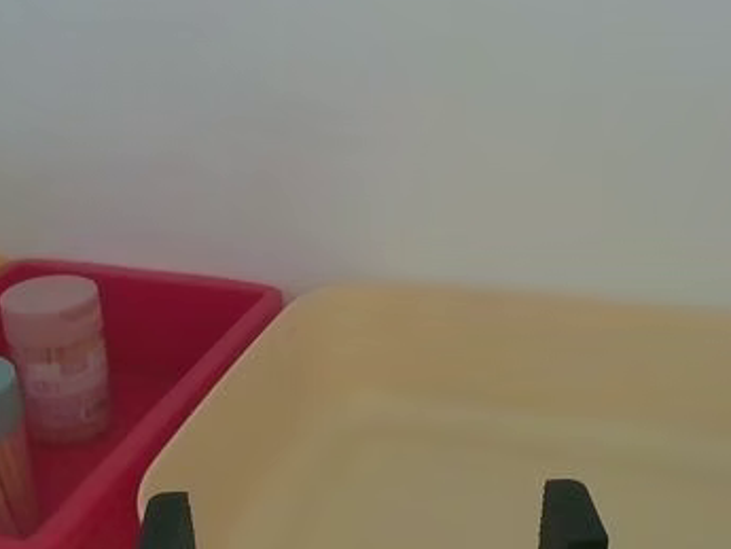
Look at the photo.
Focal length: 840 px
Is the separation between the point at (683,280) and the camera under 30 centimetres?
no

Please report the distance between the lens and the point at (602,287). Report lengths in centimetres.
About 43.6 centimetres from the camera.

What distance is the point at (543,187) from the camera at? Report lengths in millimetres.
427 millimetres from the camera.

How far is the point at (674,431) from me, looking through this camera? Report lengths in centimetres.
I'd estimate 42.9 centimetres.

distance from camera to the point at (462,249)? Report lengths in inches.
I'd say 17.7 inches.

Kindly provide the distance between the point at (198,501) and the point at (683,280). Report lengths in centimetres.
It comes to 26.3 centimetres.

